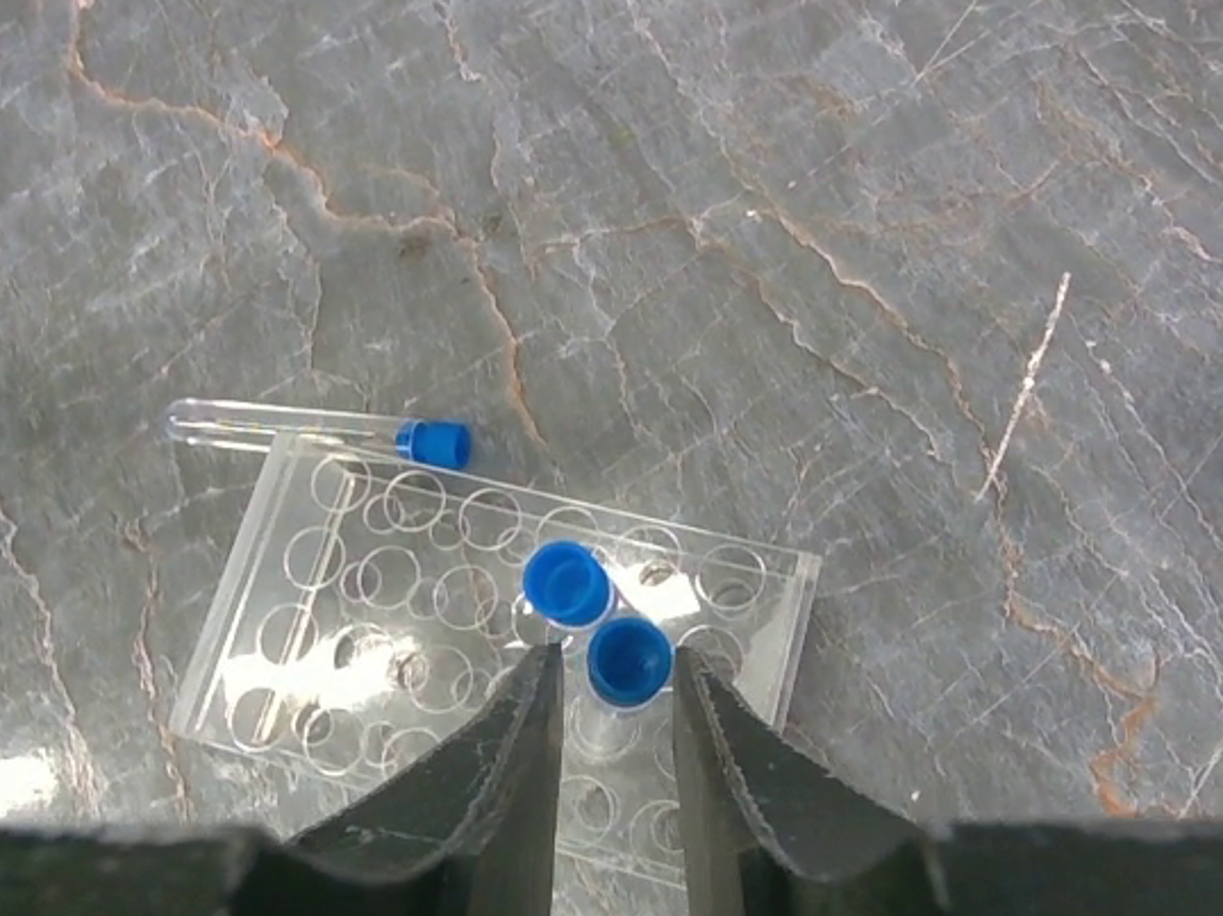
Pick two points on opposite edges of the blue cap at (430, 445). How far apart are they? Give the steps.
Real span ~ 2.0 cm
Endpoints: (396, 445), (471, 445)
Span in pixels = 471 - 396 = 75 px
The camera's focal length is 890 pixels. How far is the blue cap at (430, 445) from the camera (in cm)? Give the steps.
Depth = focal length * real span / span in pixels = 890 * 2.0 / 75 = 23.7 cm
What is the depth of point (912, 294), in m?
0.24
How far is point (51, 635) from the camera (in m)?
0.25
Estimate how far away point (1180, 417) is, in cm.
22.5
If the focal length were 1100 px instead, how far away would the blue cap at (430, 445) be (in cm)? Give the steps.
Depth = focal length * real span / span in pixels = 1100 * 2.0 / 75 = 29.3 cm
